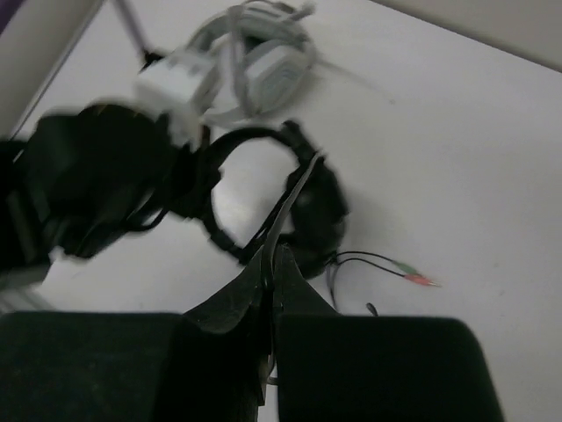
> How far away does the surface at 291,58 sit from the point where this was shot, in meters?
Around 0.474 m.
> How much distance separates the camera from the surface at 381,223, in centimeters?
Around 49.9 cm.
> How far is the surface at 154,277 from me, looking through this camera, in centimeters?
Around 53.9 cm.
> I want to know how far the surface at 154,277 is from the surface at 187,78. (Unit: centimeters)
Around 37.5 cm.
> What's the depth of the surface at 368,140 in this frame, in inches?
Around 20.6 in.
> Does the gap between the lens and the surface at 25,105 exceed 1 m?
No.
